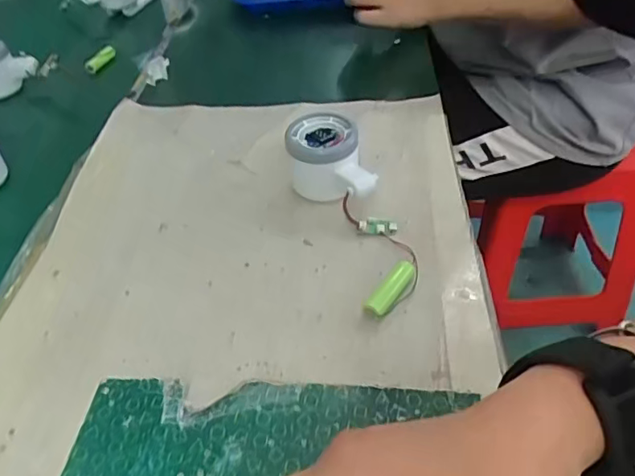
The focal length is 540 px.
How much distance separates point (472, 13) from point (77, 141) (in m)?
0.551

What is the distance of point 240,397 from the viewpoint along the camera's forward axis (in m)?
0.311

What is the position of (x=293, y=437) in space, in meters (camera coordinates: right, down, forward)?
(-0.013, 0.111, 0.297)

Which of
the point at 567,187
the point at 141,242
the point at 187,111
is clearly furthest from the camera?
the point at 567,187

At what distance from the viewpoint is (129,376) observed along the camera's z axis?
33.6 centimetres

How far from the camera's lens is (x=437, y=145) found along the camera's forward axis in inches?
19.63

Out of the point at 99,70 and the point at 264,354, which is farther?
the point at 99,70

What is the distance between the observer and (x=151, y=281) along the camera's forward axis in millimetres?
388

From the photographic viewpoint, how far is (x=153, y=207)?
0.453 metres

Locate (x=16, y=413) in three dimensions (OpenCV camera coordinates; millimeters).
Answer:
(-179, 104, 318)

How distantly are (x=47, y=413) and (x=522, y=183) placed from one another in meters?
0.753

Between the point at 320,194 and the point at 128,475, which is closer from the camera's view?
the point at 128,475

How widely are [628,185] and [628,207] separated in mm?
53

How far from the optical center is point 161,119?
556 millimetres

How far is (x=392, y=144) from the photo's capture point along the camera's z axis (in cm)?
49.6

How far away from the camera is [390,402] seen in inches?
12.06

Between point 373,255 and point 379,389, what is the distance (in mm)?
115

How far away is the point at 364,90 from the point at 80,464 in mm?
549

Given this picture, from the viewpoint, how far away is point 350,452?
6.26 inches

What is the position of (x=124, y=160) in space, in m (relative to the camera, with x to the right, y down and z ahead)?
(-0.181, -0.073, 0.503)

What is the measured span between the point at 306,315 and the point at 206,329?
0.067 meters

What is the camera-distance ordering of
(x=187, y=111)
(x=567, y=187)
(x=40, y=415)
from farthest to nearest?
1. (x=567, y=187)
2. (x=187, y=111)
3. (x=40, y=415)

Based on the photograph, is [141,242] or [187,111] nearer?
[141,242]
